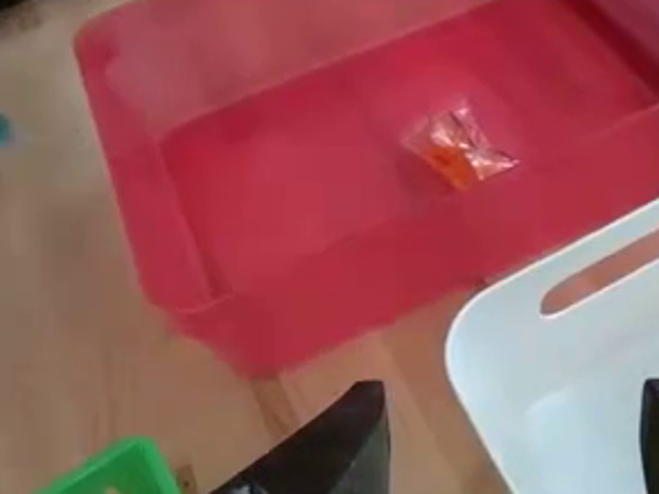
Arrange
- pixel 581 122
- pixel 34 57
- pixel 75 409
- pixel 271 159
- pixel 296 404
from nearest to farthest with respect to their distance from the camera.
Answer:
1. pixel 296 404
2. pixel 75 409
3. pixel 581 122
4. pixel 271 159
5. pixel 34 57

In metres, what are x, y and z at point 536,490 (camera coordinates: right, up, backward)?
(0.073, -0.087, -0.250)

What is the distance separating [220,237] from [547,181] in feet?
0.527

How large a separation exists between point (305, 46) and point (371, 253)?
0.596 ft

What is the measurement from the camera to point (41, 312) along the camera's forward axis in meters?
0.359

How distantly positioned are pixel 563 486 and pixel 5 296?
0.875 ft

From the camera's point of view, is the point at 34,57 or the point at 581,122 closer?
the point at 581,122

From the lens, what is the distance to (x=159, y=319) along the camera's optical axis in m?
0.340

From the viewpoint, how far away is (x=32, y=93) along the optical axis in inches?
18.11

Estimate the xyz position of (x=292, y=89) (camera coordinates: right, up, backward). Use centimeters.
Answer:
(-1.8, 8.5, -41.3)

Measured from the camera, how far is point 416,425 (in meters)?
0.280

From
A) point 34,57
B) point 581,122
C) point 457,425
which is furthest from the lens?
point 34,57

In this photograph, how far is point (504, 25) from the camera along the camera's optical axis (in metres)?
0.407

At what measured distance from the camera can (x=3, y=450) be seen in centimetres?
31.9

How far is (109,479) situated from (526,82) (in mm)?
270

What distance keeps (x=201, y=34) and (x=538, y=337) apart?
0.779 feet

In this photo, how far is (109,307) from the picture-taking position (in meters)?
0.350

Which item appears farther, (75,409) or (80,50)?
(80,50)

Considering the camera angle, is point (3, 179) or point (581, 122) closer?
point (581, 122)

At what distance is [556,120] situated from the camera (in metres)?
0.356

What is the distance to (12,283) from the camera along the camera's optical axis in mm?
374

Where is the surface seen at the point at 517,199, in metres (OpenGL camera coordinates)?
(0.071, 0.018, -0.273)

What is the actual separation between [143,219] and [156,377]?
0.216 feet
